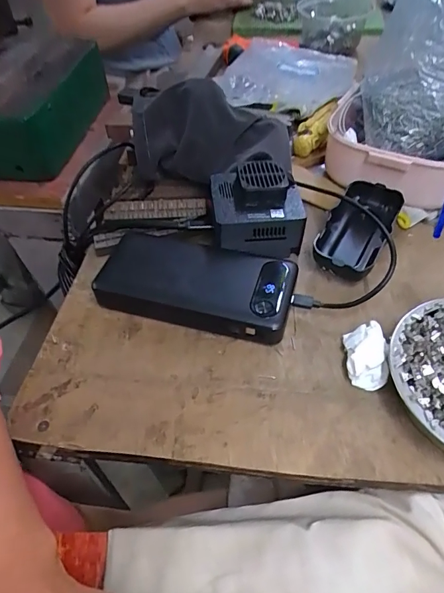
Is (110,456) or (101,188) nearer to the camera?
(110,456)

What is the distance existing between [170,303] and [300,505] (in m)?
0.174

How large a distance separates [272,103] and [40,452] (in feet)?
1.450

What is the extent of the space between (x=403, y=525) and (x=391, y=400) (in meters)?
0.076

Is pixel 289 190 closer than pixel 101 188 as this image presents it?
Yes

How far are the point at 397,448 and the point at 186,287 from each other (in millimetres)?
181

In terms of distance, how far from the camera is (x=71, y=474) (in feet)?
1.018

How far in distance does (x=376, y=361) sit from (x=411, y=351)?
2.4 cm

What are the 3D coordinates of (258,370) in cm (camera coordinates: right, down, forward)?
(2.6, 5.3, 30.2)

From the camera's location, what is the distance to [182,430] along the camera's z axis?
27.7 centimetres

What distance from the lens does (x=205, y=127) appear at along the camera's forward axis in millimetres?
371

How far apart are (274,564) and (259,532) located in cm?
2.0

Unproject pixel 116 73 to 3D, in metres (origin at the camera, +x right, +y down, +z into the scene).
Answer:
(-0.244, -0.518, 0.973)

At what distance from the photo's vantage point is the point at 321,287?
0.356 metres

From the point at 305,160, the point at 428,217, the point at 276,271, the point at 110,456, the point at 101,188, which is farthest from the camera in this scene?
the point at 101,188

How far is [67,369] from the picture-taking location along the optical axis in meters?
0.309

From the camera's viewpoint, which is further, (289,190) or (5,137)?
(5,137)

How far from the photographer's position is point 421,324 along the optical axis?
290mm

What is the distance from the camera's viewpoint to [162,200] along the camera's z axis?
40.6 cm

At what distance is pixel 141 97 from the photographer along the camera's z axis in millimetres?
405

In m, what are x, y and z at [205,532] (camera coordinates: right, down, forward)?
(-0.010, 0.151, 0.268)

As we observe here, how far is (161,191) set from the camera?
1.401ft

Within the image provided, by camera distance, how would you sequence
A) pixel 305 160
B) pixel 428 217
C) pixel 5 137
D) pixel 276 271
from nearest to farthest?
pixel 276 271
pixel 428 217
pixel 305 160
pixel 5 137
